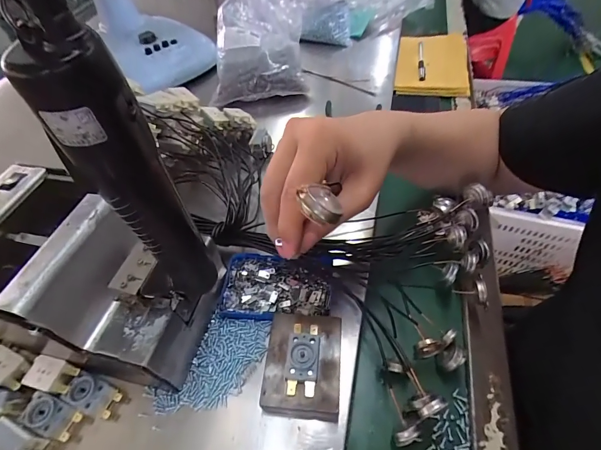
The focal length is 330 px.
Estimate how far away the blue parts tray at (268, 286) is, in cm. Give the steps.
Opposite edges: (224, 284), (330, 291)
Real span: about 11.2 cm
Span in the image = sqrt((330 - 224)^2 + (291 - 284)^2) = 106 px
Depth = focal length * real span / span in the image = 330 * 11.2 / 106 = 34.9 cm
